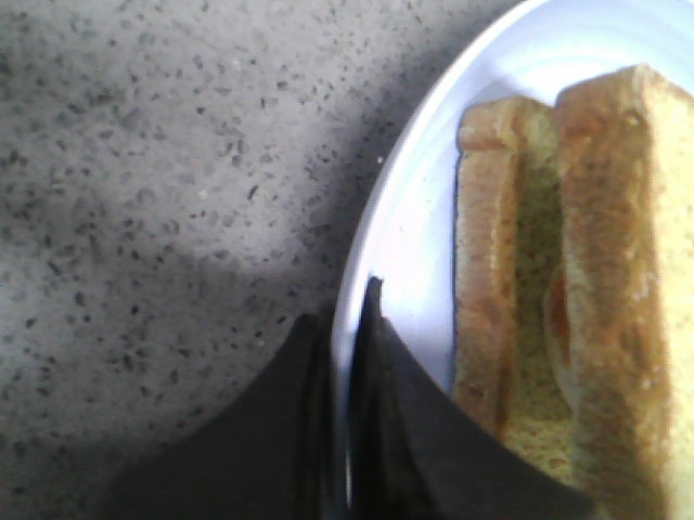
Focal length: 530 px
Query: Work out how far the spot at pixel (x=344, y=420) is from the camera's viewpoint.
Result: Approx. 10.8 cm.
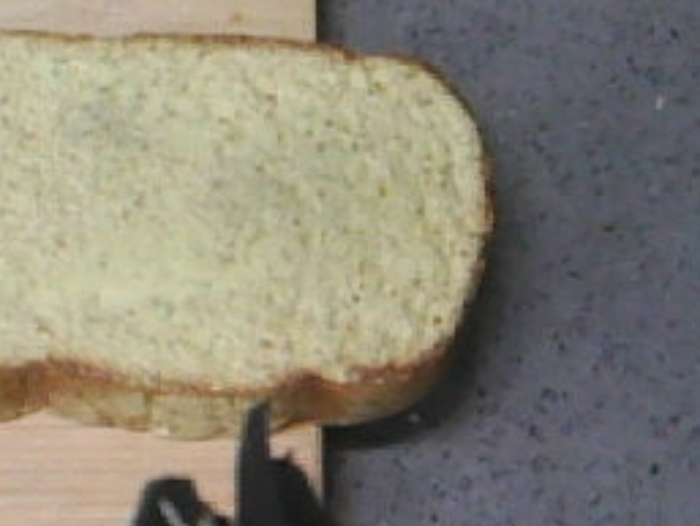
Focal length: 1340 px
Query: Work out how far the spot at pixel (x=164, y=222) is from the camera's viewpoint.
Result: Approx. 31.4 cm.
